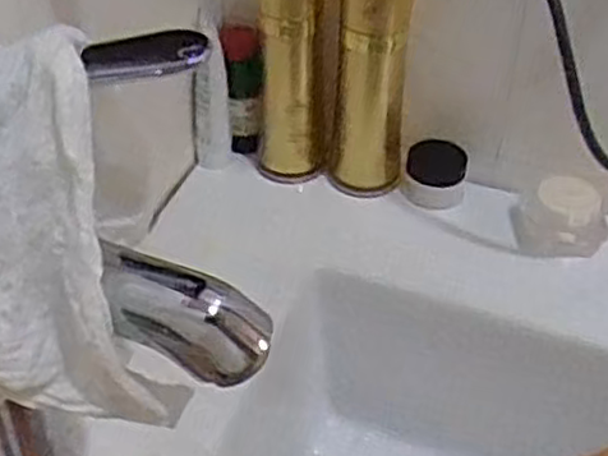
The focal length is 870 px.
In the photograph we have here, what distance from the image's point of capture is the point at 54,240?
0.285 meters

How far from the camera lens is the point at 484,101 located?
25.65 inches

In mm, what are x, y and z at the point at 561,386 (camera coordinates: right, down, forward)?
(172, 105, 604)

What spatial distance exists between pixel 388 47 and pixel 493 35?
8.5cm

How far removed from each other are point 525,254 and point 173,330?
1.280 ft

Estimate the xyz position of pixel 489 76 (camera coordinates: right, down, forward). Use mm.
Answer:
(136, -112, 640)

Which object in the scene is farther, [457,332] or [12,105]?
[457,332]

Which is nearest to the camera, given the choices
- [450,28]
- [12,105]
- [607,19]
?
[12,105]

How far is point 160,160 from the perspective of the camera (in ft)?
2.216

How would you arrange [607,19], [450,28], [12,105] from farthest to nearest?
1. [450,28]
2. [607,19]
3. [12,105]

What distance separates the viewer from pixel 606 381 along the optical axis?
1.924ft

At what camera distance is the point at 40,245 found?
0.932 feet

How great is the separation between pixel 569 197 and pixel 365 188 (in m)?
0.147

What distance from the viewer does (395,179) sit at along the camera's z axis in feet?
2.160

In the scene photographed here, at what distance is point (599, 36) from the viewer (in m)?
0.578

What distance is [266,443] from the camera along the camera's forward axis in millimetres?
668

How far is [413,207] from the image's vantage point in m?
0.657

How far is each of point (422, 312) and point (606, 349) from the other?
0.391 feet

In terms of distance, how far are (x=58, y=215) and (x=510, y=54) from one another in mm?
430

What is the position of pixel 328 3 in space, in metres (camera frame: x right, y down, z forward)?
(0.017, -0.157, 0.598)

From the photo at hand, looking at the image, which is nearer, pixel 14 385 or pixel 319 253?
pixel 14 385

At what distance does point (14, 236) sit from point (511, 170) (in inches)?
18.55
